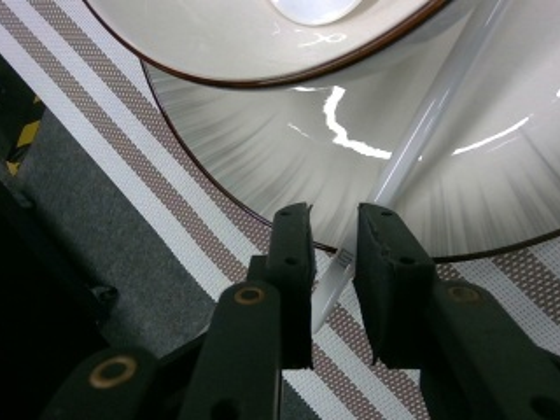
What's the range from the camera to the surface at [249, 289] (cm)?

7.2

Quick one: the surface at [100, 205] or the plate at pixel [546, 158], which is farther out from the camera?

surface at [100, 205]

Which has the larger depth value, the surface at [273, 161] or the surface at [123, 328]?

surface at [123, 328]

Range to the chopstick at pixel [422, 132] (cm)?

12.4

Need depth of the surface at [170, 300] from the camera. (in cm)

110.2

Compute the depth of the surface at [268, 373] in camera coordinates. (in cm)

5.3

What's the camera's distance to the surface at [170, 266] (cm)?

107.7

